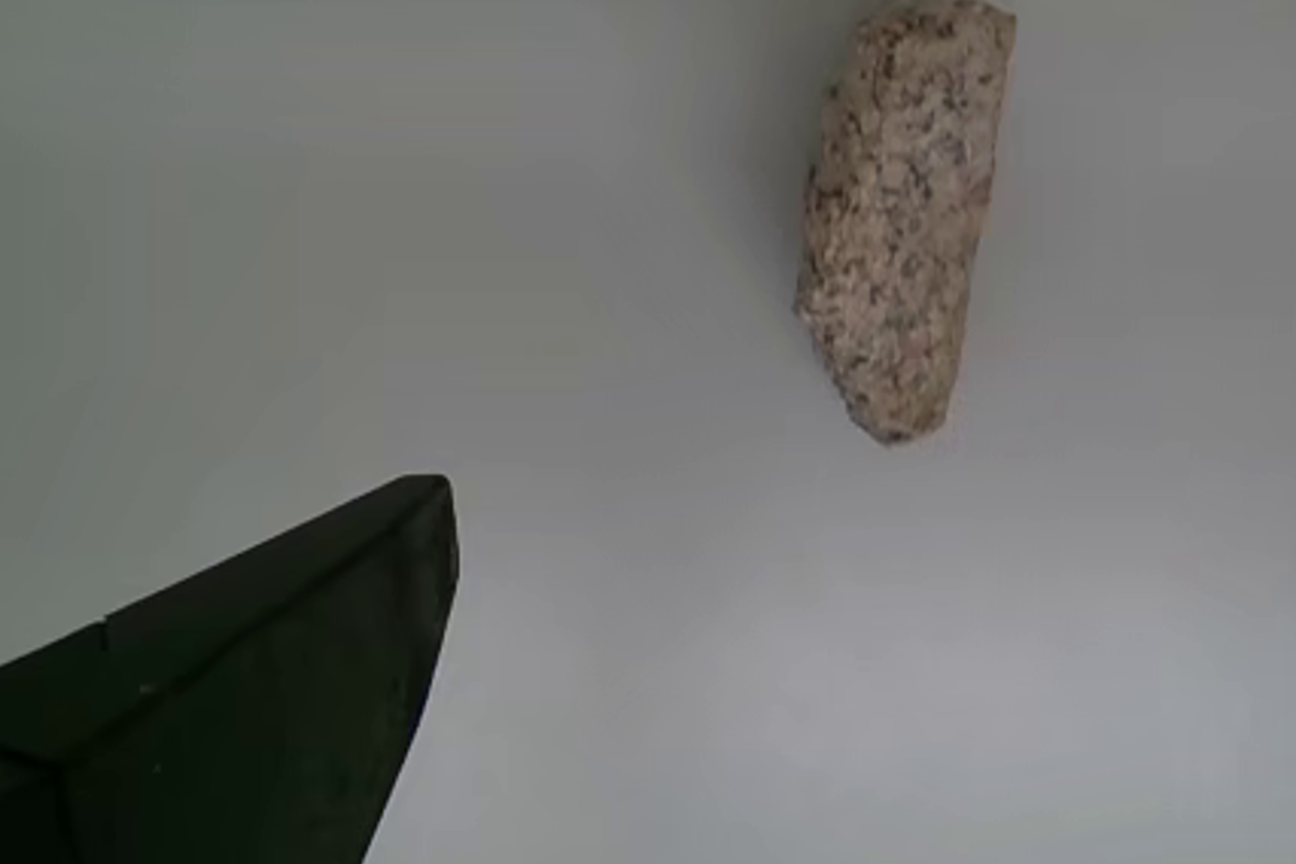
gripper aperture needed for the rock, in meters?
Best guess: 0.026 m.
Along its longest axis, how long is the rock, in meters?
Roughly 0.062 m at its longest.
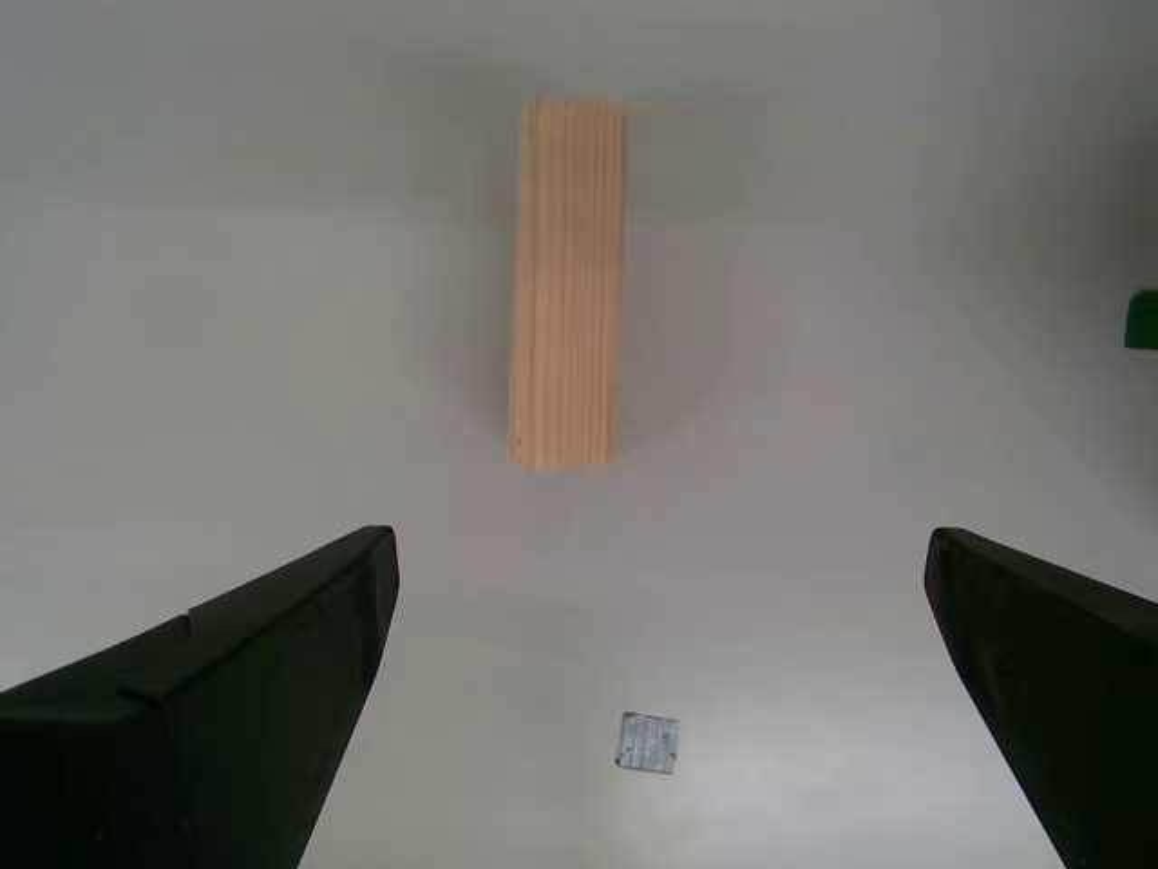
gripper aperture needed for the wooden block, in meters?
Best guess: 0.034 m.
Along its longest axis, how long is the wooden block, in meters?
Roughly 0.118 m at its longest.
